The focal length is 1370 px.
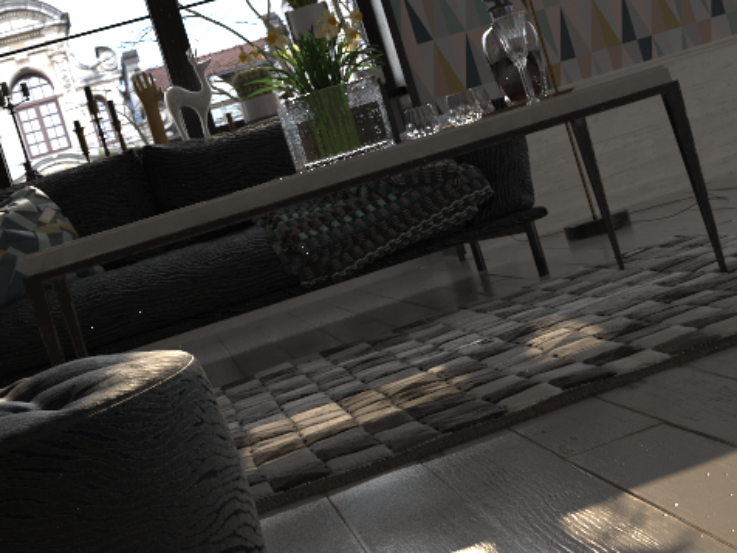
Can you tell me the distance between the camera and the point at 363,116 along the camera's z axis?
316 centimetres

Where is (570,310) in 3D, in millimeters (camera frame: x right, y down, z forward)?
(476, 80, 3208)

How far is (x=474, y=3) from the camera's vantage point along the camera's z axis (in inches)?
233

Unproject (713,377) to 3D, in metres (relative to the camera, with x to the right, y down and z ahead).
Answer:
(0.54, 0.16, 2.13)

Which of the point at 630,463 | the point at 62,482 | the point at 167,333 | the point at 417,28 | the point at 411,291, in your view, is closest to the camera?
the point at 62,482

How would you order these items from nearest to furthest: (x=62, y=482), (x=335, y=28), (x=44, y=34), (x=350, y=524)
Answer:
(x=62, y=482) < (x=350, y=524) < (x=335, y=28) < (x=44, y=34)

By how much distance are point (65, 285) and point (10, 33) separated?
33.8 metres

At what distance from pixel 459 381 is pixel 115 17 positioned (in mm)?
34684

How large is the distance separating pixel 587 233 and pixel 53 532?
407 cm

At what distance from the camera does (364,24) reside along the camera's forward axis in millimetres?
6053

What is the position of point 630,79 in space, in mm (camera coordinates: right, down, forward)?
(580, -434, 2979)

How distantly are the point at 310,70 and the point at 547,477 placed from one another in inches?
62.5

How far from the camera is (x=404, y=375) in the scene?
3038mm

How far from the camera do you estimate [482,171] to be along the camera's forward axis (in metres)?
4.28

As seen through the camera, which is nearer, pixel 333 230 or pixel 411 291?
pixel 333 230

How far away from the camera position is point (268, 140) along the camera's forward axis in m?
4.68

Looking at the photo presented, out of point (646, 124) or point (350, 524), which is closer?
point (350, 524)

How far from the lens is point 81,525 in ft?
3.98

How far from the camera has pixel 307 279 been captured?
4.09 metres

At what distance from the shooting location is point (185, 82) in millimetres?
5945

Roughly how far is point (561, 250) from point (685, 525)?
3.54 metres

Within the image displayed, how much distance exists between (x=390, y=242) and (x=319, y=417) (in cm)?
132

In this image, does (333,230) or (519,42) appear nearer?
(519,42)
